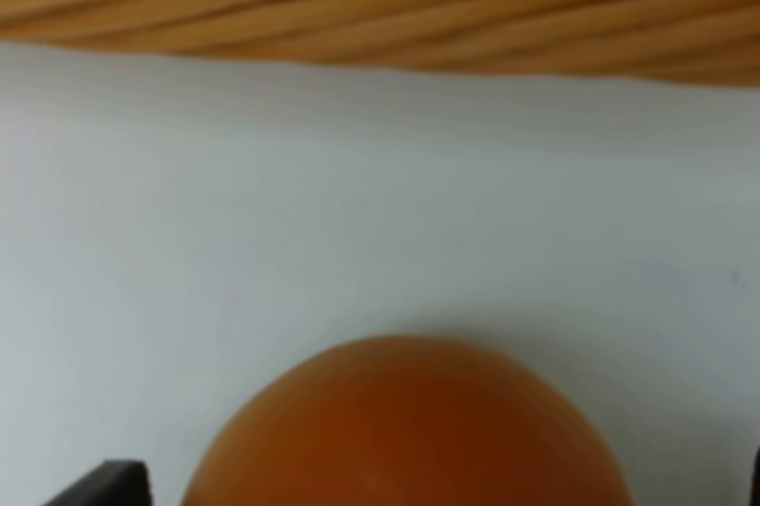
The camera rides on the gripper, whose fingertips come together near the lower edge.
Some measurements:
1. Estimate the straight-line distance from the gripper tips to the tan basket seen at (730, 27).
About 7.4 cm.
